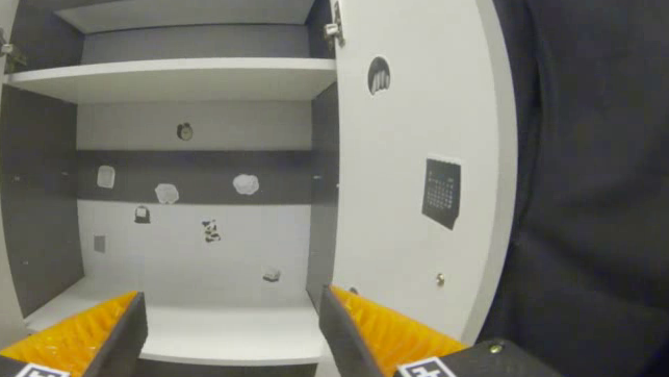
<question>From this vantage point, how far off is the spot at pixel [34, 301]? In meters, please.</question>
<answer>About 0.380m.</answer>
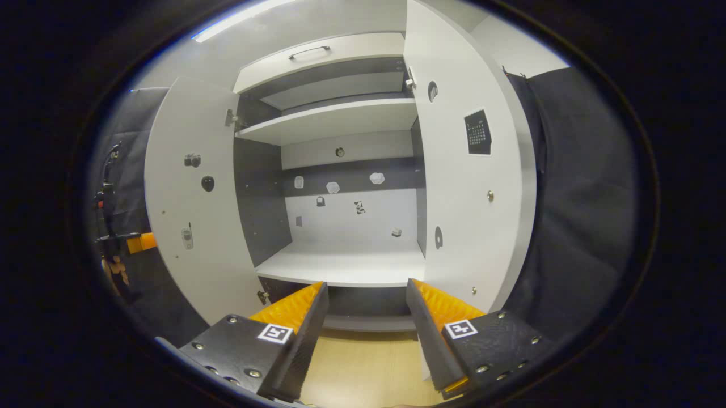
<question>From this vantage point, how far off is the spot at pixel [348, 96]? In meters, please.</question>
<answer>About 0.587m.</answer>
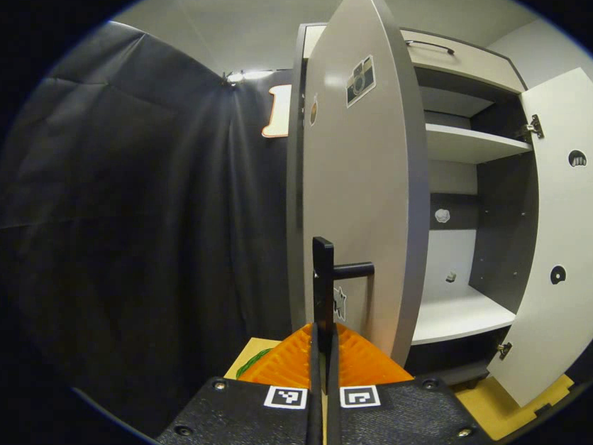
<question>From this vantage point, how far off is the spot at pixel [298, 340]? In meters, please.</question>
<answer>About 0.111m.</answer>
